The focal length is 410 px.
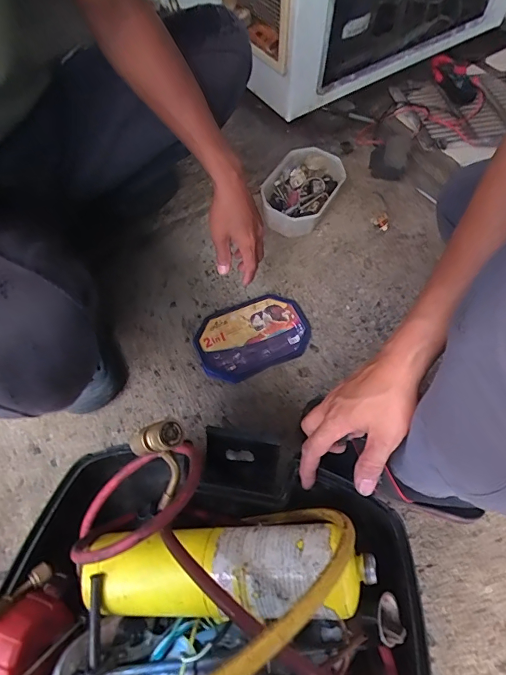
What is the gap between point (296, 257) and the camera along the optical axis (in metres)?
0.754

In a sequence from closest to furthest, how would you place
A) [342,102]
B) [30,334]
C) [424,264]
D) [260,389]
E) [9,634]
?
[30,334], [9,634], [260,389], [424,264], [342,102]

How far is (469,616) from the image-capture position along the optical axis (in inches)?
19.73

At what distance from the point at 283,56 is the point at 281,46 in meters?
0.017

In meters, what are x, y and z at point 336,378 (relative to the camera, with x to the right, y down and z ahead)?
(0.131, 0.064, 0.641)

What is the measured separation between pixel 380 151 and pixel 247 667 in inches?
33.72

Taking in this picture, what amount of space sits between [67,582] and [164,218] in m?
0.602

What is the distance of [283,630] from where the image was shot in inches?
8.84

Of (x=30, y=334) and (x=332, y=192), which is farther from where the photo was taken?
(x=332, y=192)

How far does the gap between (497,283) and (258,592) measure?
0.305m

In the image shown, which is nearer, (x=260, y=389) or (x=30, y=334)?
(x=30, y=334)

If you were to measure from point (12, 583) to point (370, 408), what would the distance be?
38.0 centimetres

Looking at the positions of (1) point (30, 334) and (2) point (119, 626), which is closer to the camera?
(1) point (30, 334)

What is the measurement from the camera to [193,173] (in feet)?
2.809

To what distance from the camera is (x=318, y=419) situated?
0.437 metres

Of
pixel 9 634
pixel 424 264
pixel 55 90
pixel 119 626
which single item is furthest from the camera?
pixel 424 264

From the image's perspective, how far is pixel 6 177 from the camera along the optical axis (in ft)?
1.450

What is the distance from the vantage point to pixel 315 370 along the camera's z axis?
65.4 cm

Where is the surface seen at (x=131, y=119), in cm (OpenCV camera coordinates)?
(-15.0, -26.7, 50.5)

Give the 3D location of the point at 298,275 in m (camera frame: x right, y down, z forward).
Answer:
(0.082, -0.112, 0.738)

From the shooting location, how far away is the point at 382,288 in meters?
0.729

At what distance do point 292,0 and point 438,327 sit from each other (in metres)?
0.616

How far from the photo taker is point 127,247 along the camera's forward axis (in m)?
0.736
